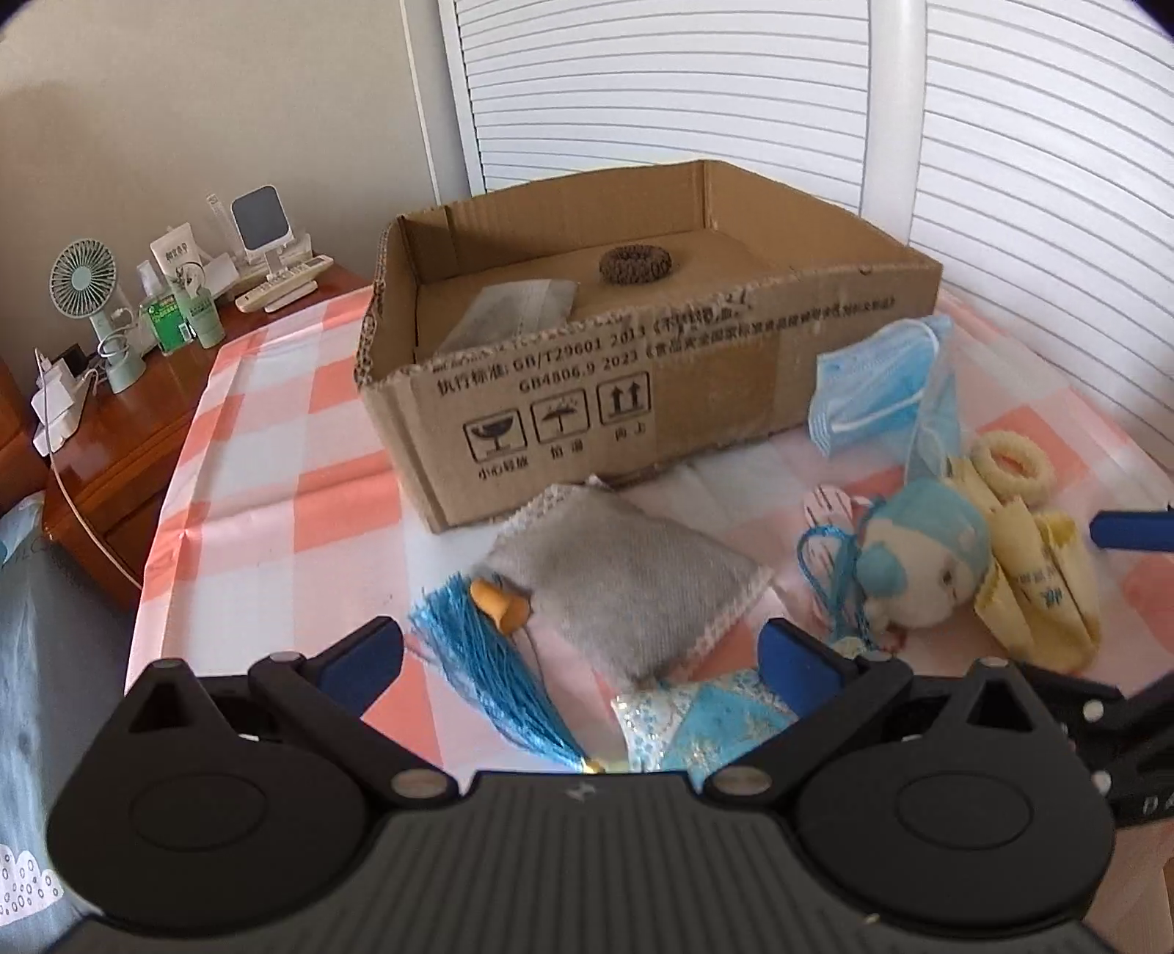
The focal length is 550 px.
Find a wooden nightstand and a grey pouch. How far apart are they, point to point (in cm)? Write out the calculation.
Wooden nightstand: pixel (116, 468), depth ≈ 39.7 cm
Grey pouch: pixel (637, 591), depth ≈ 17.4 cm
Gap across the image ≈ 47.9 cm
Depth gap = 39.7 - 17.4 = 22.3 cm
Distance = √(gap across the image² + depth gap²) = √(47.9² + 22.3²) = 52.8 cm
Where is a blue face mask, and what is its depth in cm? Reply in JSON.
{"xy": [874, 389], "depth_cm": 20.6}
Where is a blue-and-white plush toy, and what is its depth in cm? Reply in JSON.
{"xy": [923, 561], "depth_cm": 14.2}
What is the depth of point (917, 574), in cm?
14.3
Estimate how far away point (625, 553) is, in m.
0.18
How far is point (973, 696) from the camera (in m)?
0.07
